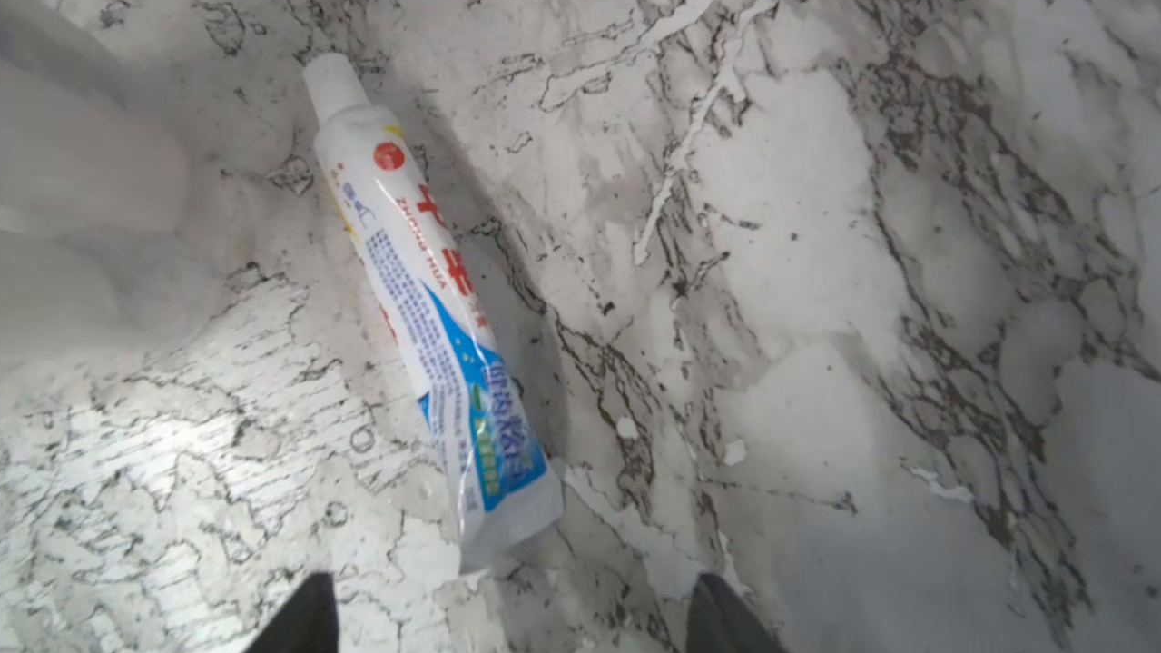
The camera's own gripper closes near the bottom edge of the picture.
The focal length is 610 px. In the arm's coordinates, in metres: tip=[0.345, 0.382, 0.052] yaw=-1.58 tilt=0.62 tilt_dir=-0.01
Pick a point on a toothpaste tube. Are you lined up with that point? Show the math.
Toothpaste tube: pixel (505, 487)
Spot straight below the gripper: (520, 548)
Offset right in the picture ≈ -0.003 m
Offset up in the picture ≈ 0.015 m
Picture right, in the arm's axes = (cos(yaw), sin(yaw)) = (cos(-1.58), sin(-1.58)) = (-0.009, -1.000)
Picture up, in the arm's axes = (-sin(yaw), cos(yaw)) = (1.000, -0.009)
Move = offset right × picture right + offset up × picture up = -0.003 × (-0.009, -1.000) + 0.015 × (1.000, -0.009) = (0.015, 0.003) m
Target = tip + move = (0.345, 0.382) + (0.015, 0.003) = (0.360, 0.385) m
Distance to move = √(0.015² + 0.003²) = 0.015 m
Lined up (within 0.02 m)? 0.015 < 0.02, so yes
